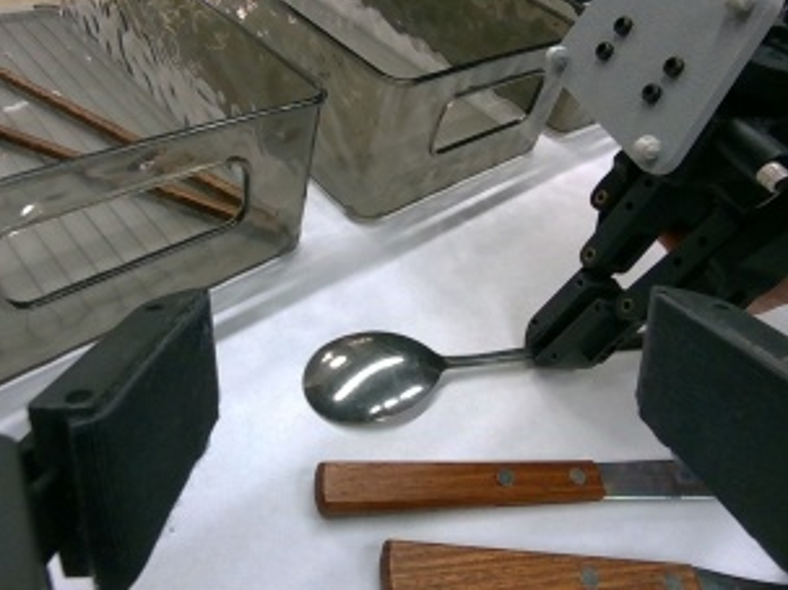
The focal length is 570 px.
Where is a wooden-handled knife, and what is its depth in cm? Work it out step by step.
Location: (360, 487)
Edge pixels: (512, 464), (512, 506)
Apparent size = 506 − 464 = 42 px
Real size ≈ 1.3 cm
Depth = focal length × real size / apparent size = 570 × 1.3 / 42 = 17.6 cm
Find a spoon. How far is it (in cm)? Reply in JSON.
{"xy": [375, 370], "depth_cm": 21.3}
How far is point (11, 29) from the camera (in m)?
0.326
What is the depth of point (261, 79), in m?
0.227
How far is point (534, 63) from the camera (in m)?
0.281
